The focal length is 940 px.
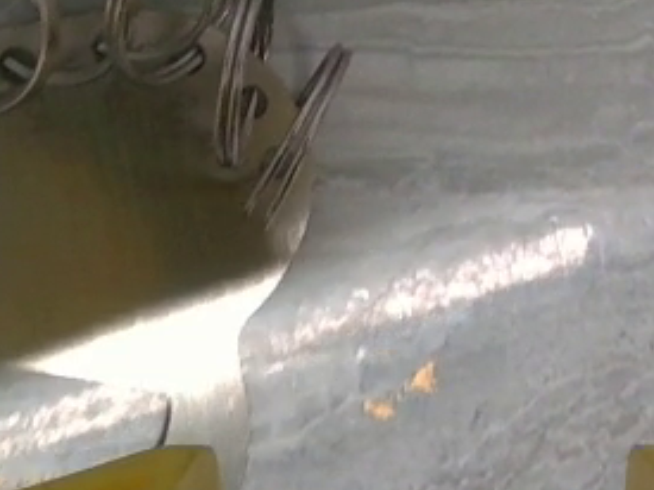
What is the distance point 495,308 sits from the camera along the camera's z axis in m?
0.136

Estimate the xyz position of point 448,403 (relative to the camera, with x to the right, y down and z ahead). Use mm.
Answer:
(18, 23, 139)

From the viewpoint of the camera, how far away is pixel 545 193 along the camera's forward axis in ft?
0.435

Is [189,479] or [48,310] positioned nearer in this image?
[189,479]

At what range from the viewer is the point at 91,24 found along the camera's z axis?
10.8 centimetres

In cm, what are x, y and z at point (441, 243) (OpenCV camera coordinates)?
(1.6, 0.0, 13.0)

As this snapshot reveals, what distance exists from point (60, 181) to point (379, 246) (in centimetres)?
4.2

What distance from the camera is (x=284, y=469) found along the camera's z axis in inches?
5.33

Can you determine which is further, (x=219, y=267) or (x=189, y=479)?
(x=219, y=267)

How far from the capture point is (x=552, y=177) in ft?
0.433

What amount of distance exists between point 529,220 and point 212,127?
4.8 centimetres

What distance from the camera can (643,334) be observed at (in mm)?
146

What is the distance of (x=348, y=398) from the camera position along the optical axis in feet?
0.441

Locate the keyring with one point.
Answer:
(260, 86)

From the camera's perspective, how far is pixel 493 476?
0.146 metres

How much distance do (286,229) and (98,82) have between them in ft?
0.099

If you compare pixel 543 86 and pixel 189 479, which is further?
pixel 543 86
